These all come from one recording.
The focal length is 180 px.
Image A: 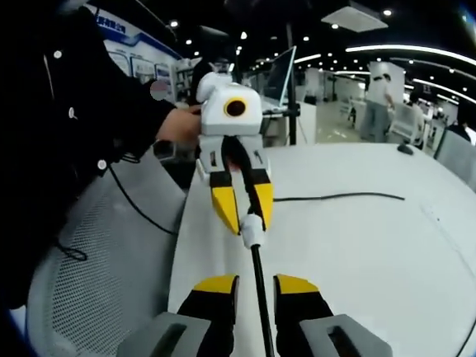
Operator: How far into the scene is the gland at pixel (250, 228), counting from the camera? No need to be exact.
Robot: It's 157 millimeters away.
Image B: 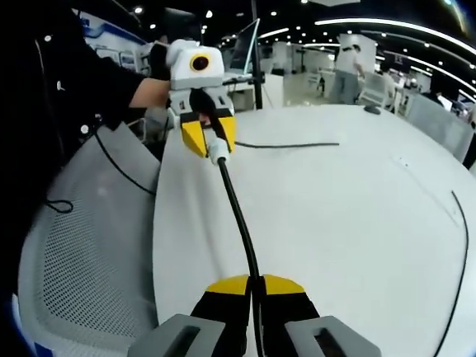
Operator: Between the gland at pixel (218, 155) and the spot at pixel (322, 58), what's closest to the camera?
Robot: Going with the gland at pixel (218, 155).
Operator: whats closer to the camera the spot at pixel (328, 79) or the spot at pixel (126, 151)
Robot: Pretty sure it's the spot at pixel (126, 151).
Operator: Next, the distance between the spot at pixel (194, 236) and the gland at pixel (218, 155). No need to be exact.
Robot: Close to 124 millimeters.
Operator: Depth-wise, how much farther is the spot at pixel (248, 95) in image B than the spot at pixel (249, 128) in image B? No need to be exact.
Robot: The spot at pixel (248, 95) in image B is farther by 1874 millimeters.
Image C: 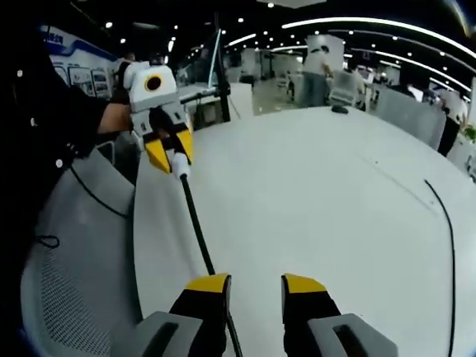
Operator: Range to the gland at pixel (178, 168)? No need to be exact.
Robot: Maybe 182 millimeters.
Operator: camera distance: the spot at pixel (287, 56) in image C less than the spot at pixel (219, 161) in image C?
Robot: No.
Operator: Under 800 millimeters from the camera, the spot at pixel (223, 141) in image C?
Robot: Yes.
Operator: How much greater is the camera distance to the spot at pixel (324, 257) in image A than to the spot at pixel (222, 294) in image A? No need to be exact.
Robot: The spot at pixel (324, 257) in image A is 148 millimeters farther back.
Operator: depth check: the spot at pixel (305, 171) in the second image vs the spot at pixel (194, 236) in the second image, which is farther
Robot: The spot at pixel (305, 171) in the second image is the farther one.
